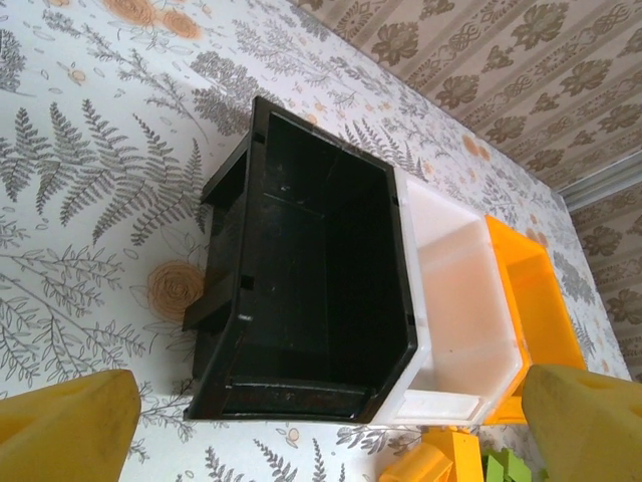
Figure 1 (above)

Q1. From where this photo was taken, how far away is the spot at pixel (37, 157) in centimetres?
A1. 22.2 cm.

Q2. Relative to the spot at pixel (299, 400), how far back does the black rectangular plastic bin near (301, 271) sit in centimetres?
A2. 8.5 cm.

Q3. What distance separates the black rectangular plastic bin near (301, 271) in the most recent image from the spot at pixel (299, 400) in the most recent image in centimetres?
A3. 10.7 cm.

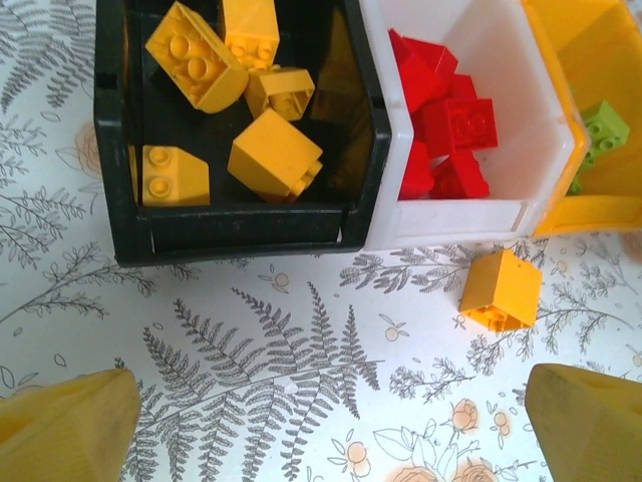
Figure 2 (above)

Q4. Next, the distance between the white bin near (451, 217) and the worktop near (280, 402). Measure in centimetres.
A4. 13.7 cm.

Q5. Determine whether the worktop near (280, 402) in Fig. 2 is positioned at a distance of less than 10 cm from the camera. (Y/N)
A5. N.

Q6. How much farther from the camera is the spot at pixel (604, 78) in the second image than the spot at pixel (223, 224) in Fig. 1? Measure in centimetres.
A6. 5.2 cm.

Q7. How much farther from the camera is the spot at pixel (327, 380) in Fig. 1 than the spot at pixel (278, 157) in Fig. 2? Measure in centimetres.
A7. 7.0 cm.

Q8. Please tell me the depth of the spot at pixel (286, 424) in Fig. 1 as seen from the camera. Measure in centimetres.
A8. 24.9 cm.

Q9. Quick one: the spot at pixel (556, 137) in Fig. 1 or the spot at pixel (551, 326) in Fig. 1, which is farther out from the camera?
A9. The spot at pixel (556, 137) in Fig. 1.

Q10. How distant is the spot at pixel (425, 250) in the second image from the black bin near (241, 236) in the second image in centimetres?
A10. 13.1 cm.

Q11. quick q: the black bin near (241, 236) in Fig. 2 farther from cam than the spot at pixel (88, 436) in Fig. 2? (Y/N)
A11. Y.

